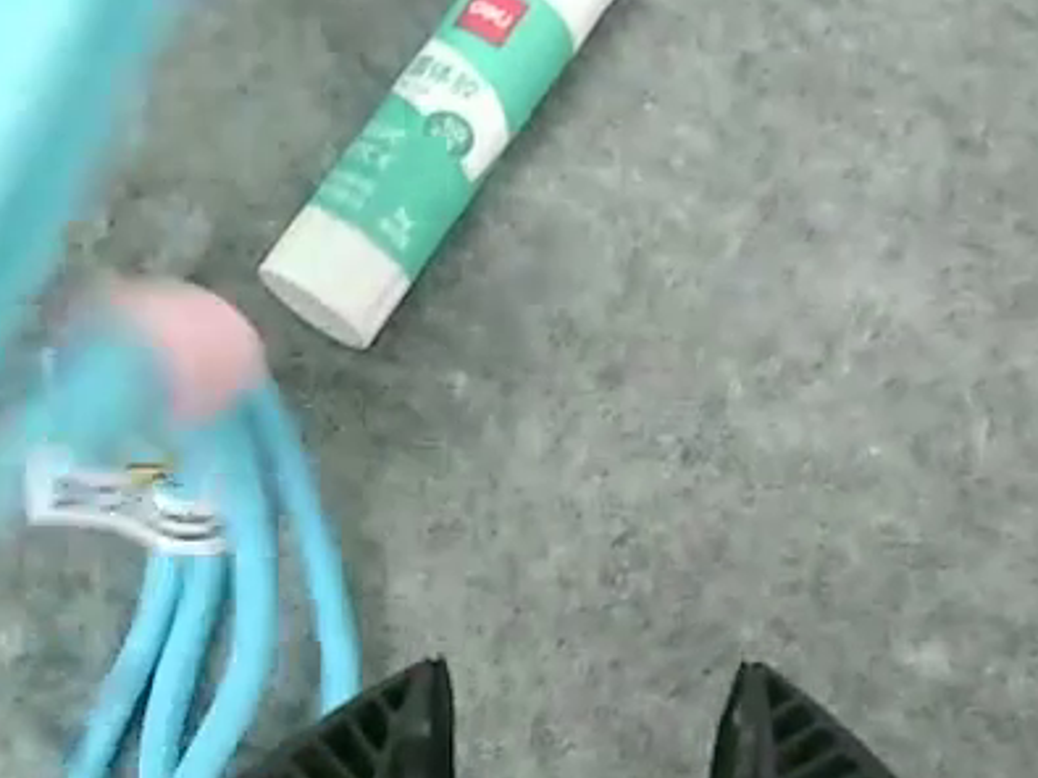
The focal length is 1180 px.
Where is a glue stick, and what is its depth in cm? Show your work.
Location: (453, 111)
Endpoints: (406, 65), (511, 141)
Apparent size = sqrt((511 - 406)^2 + (141 - 65)^2) = 130 px
Physical size: about 1.9 cm
Depth = focal length * physical size / apparent size = 1180 * 1.9 / 130 = 17.2 cm
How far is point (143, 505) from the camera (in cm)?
18.1
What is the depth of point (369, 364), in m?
0.189
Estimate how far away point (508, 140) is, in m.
0.186
